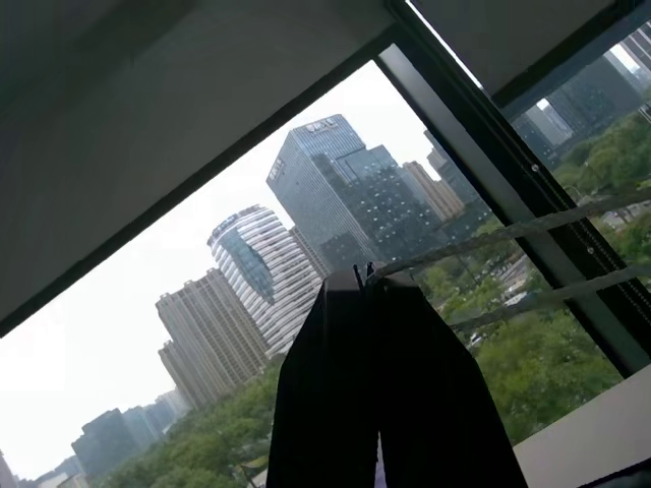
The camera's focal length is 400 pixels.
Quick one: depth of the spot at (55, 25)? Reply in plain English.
About 963 millimetres from the camera.
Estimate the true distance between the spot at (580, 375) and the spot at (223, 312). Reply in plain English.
Estimated: 924 millimetres.
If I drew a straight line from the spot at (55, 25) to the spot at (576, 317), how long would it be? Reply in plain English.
1489 millimetres or so.
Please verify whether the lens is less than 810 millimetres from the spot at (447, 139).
No.
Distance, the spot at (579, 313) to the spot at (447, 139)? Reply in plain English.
They're about 565 millimetres apart.
